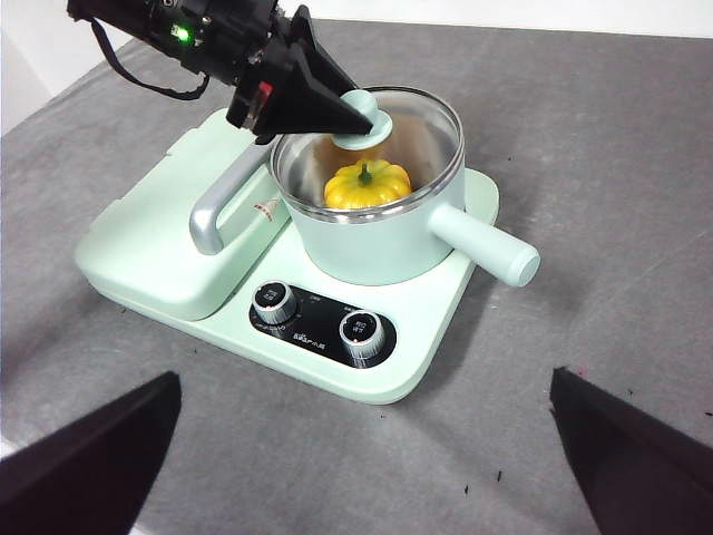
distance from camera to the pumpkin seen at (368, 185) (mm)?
435 millimeters
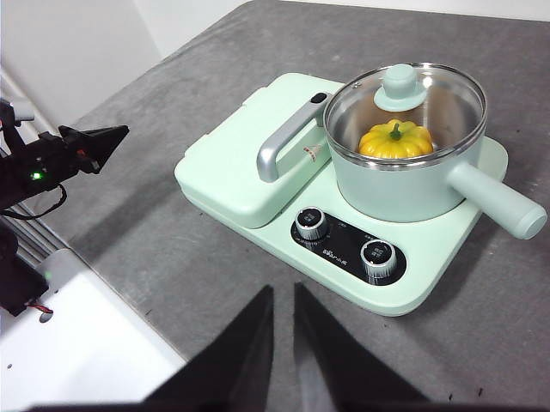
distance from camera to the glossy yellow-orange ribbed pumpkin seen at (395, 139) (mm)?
421 millimeters
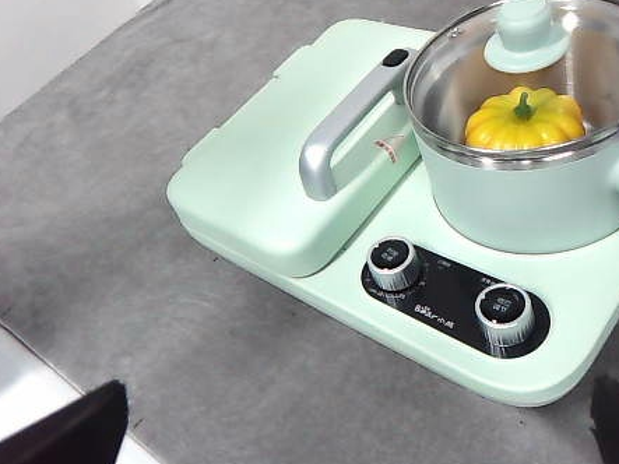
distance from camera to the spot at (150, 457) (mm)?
468 millimeters
